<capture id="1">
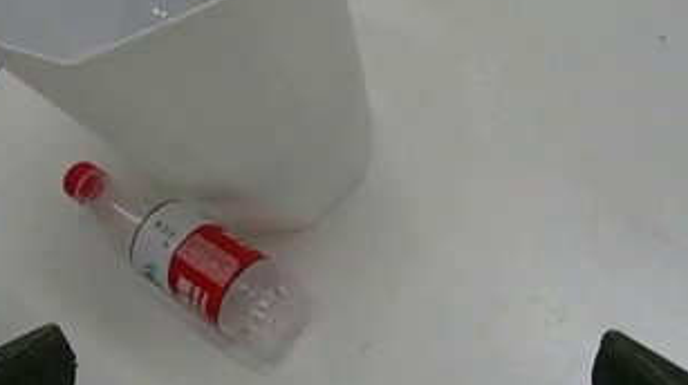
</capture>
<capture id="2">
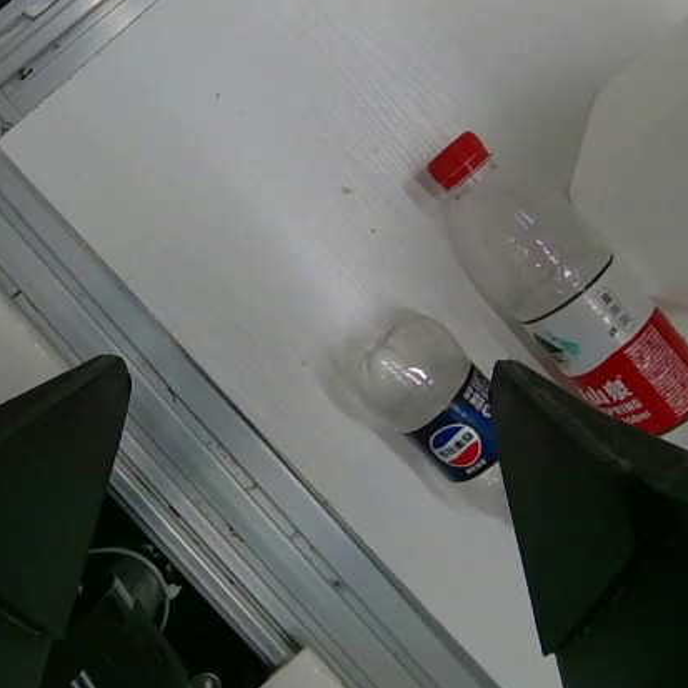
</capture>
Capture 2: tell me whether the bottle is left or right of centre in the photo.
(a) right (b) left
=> a
